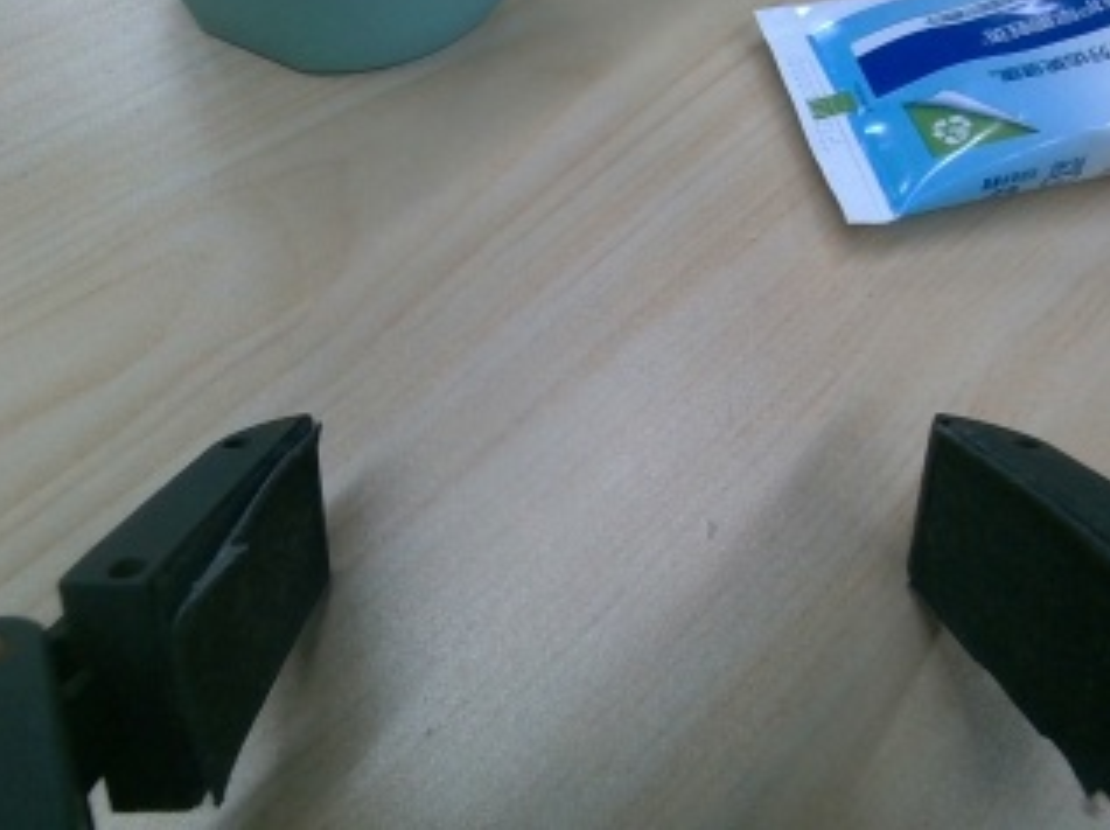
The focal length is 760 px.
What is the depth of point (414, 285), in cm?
12.7
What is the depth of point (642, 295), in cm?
12.7
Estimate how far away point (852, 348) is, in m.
0.12
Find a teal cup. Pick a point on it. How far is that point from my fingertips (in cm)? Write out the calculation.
Where the fingertips would meet: pixel (611, 460), depth ~ 11.4 cm
Teal cup: pixel (330, 33), depth ~ 14.2 cm
Ahead = object depth - fingertip depth = 14.2 - 11.4 = 2.8 cm
Right of the fingertips ~ -5.0 cm
Down from the fingertips ~ -7.8 cm
Total distance = sqrt(ahead**2 + right**2 + down**2) = sqrt(2.8**2 + (-5.0)**2 + (-7.8)**2) = 9.7 cm
